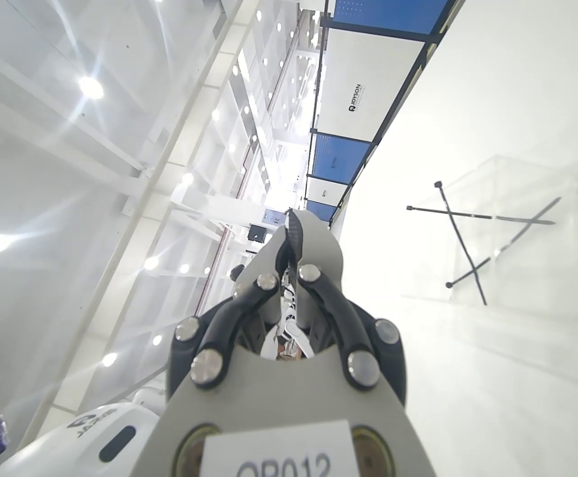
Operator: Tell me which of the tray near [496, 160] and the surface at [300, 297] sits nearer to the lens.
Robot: The closer one is the surface at [300, 297].
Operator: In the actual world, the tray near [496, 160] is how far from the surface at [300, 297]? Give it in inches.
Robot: Looks like 7.9 in.
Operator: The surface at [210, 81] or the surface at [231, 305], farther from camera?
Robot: The surface at [210, 81] is further away.
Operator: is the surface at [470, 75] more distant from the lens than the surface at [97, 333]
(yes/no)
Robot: No
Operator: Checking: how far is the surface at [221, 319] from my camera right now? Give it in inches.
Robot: It's roughly 2.8 in from the lens.
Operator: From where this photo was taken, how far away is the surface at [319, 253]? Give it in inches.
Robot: Looks like 3.9 in.
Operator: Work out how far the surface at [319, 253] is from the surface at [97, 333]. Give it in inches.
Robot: Looks like 168.1 in.
